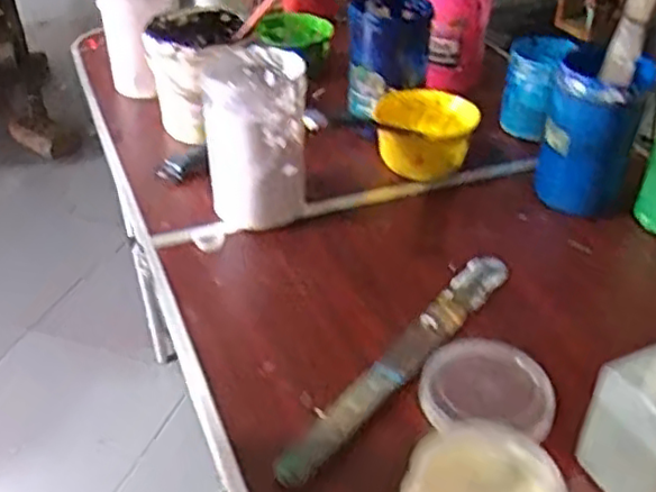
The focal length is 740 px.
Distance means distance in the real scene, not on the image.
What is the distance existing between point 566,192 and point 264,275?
1.098ft

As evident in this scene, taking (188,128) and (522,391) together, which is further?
(188,128)

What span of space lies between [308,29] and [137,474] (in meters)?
0.804

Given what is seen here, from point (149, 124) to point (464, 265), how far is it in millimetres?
469

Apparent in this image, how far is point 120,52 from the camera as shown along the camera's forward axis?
0.932 meters

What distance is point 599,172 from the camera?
0.747 m

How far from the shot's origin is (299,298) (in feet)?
2.139

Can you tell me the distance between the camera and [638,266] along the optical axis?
710 millimetres

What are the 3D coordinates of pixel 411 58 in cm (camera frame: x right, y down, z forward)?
(9.4, -21.0, 82.4)

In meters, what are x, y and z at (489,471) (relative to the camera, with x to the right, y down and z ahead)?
(0.087, 0.122, 0.395)

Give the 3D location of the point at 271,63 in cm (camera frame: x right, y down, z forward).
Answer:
(-5.4, -17.3, 70.4)

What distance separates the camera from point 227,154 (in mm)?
696

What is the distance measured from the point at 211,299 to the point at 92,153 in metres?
1.452

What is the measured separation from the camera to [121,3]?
2.935 ft

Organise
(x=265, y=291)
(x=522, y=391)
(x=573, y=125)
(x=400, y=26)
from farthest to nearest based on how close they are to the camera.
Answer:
(x=400, y=26) → (x=573, y=125) → (x=265, y=291) → (x=522, y=391)

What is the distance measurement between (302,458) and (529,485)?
172mm

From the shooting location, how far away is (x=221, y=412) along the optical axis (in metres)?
0.545

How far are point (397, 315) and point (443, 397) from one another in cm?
10.2

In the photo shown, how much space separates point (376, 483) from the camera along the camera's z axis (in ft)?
1.585

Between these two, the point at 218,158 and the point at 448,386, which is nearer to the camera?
the point at 448,386

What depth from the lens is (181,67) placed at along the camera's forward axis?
795mm

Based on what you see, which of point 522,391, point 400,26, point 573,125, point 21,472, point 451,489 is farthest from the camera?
point 21,472
